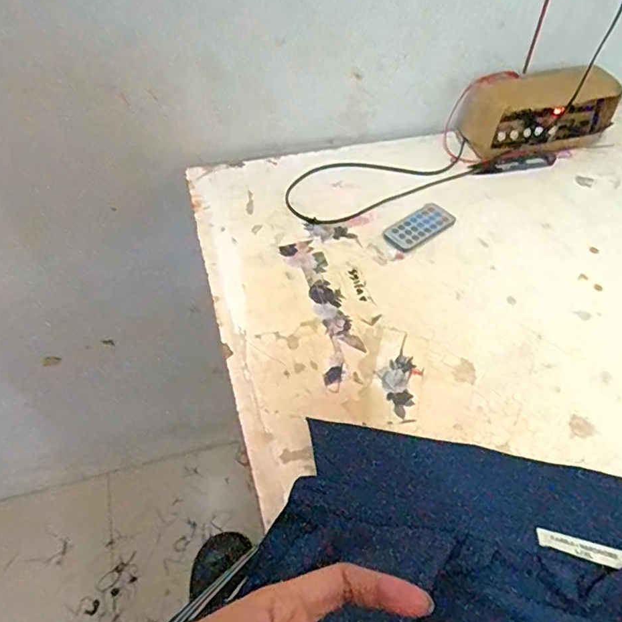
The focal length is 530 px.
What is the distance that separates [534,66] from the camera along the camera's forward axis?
2.250 ft

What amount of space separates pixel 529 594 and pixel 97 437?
0.99 meters

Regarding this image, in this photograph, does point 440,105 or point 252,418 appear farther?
point 440,105

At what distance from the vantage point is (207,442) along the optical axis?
118.9 cm

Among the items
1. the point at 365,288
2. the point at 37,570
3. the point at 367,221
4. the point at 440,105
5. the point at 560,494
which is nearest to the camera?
the point at 560,494

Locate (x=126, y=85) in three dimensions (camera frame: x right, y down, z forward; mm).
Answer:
(-203, -248, 585)

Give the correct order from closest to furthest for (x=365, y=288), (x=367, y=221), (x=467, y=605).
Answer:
(x=467, y=605), (x=365, y=288), (x=367, y=221)

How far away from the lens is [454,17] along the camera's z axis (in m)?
0.61

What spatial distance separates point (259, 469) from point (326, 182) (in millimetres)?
367

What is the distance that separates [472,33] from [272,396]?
0.49 m

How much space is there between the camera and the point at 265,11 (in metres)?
0.56

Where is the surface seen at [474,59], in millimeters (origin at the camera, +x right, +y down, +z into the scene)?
(203, -313, 653)

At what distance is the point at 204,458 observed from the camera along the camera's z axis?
118.2 centimetres

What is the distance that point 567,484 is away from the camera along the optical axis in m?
0.41

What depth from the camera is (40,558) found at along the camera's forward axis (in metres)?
1.07

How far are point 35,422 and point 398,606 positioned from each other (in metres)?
1.00

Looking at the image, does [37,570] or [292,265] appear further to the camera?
[37,570]

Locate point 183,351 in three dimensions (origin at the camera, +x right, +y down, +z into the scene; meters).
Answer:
(-0.272, 0.086, 1.132)

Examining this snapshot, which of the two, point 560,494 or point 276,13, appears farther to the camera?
point 276,13

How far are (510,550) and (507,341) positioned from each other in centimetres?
19.8

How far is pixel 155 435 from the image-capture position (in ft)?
3.83

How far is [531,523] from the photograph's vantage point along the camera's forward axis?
15.21 inches

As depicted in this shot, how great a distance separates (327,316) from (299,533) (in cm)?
21.2
